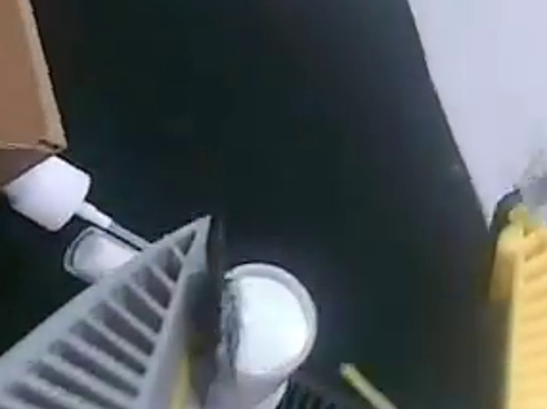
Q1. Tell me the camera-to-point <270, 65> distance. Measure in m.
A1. 0.531 meters.

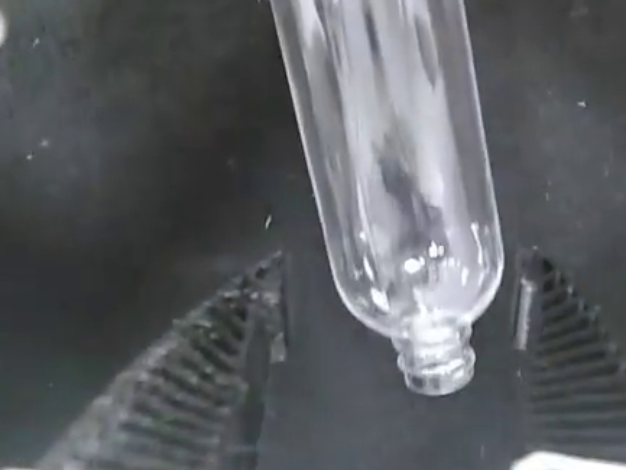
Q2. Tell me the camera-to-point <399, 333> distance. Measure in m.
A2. 0.153 meters.

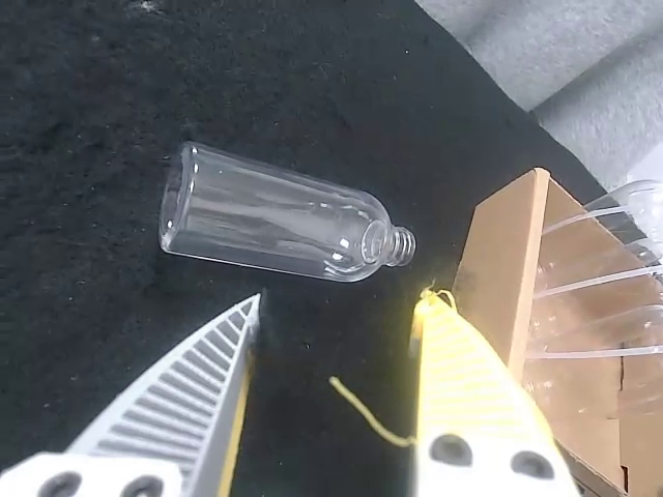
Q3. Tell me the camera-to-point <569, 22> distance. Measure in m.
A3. 0.479 meters.

